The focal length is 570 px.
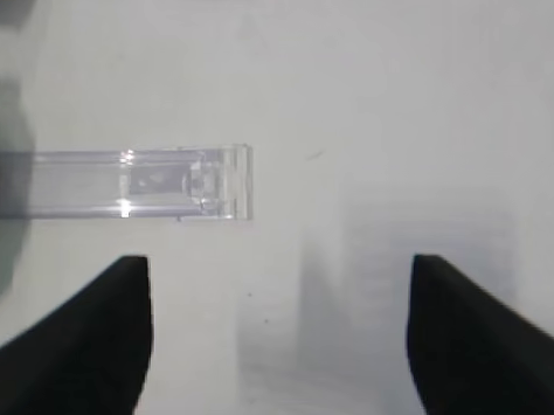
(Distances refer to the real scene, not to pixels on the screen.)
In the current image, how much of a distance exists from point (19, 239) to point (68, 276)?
0.032 metres

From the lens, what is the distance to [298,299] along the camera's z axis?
290mm

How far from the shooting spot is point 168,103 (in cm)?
30.2

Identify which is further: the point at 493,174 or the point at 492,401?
the point at 493,174

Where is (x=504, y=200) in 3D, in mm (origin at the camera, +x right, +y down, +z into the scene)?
(118, -4, 297)

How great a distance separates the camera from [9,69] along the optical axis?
0.304 meters

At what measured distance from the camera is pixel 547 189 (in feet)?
0.977

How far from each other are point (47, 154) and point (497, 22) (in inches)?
9.90

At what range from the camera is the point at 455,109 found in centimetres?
30.3

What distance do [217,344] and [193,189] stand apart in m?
0.079

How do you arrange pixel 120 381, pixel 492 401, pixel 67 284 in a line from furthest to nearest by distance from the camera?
pixel 67 284 > pixel 120 381 > pixel 492 401

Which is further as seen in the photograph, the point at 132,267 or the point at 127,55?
the point at 127,55

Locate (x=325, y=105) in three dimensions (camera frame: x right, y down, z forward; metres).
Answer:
(0.026, -0.055, 0.303)

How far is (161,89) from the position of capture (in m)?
0.303

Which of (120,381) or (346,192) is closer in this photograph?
(120,381)

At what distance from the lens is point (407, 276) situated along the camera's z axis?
29.2cm

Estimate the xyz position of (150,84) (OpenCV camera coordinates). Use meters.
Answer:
(-0.068, -0.066, 0.303)

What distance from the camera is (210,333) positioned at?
0.946 ft

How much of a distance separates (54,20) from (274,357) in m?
0.213

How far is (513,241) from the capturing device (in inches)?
11.61

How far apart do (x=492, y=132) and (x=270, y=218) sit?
126 mm

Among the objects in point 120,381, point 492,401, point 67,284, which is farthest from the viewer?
point 67,284

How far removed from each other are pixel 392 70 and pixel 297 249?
109 mm
